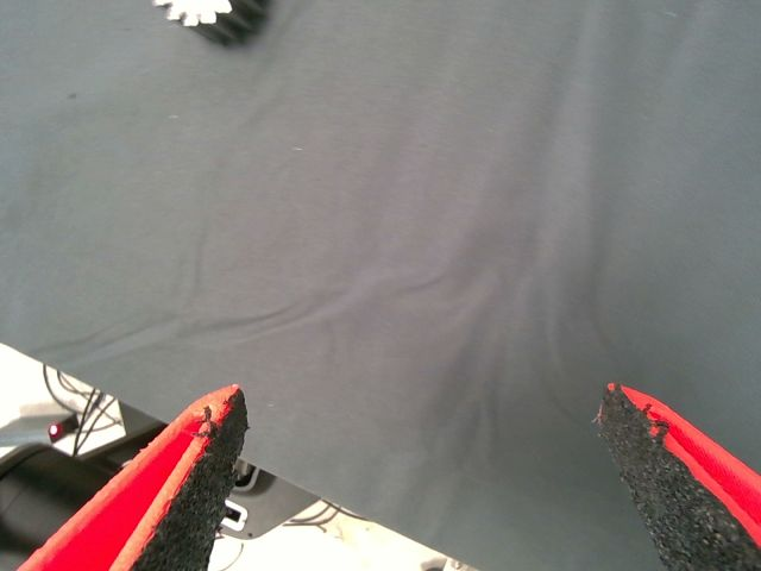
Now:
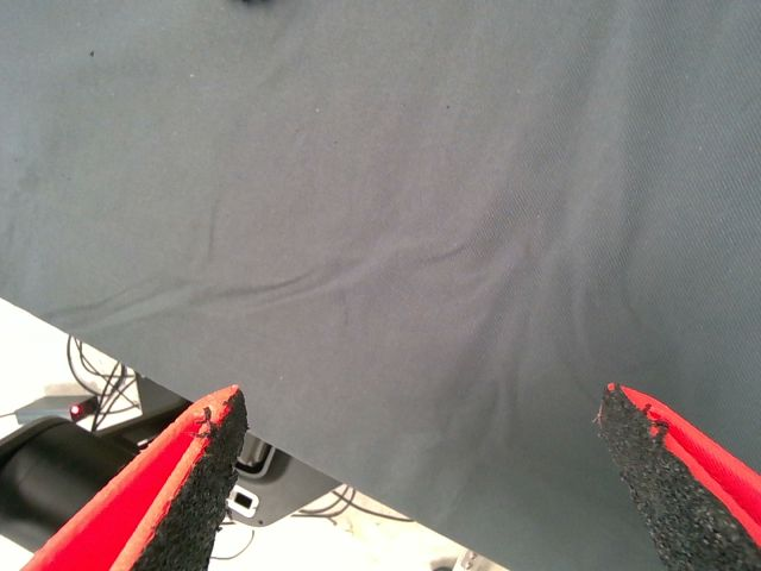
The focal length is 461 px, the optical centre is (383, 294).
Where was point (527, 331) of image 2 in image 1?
[505, 354]
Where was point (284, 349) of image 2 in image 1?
[273, 377]
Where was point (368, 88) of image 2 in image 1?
[346, 128]
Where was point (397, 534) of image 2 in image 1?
[387, 539]
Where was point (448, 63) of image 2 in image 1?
[422, 104]
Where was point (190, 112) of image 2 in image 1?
[173, 152]
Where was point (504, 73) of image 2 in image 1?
[475, 113]
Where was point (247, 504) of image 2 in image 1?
[236, 518]
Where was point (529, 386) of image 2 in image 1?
[509, 405]
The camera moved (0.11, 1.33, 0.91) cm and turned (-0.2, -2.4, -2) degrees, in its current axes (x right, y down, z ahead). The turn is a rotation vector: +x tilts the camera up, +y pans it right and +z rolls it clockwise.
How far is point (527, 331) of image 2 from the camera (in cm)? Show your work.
Same point in image 1: (505, 354)
Lens distortion: small
Corrected for the turn = (505, 354) rotated by (0.2, 2.4, 2) degrees = (524, 358)
Parallax in y = 358 - 331 = 27 px
Pixels from centre = 358 - 294 = 64 px
Depth = (focal length * move down - pixels from centre * move ahead) / parallax = (461 * 1.33 - 64 * 0.91) / 27 = (613.13 - 58.24) / 27 = 554.89 / 27 = 20.6 cm
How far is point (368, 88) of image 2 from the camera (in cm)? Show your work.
Same point in image 1: (346, 128)
Lens distortion: small
Corrected for the turn = (346, 128) rotated by (0.2, 2.4, 2) degrees = (371, 126)
Parallax in y = 126 - 88 = 38 px
Pixels from centre = 126 - 294 = -168 px
Depth = (focal length * move down - pixels from centre * move ahead) / parallax = (461 * 1.33 - (-168) * 0.91) / 38 = (613.13 - (-152.88)) / 38 = 766.01 / 38 = 20.2 cm
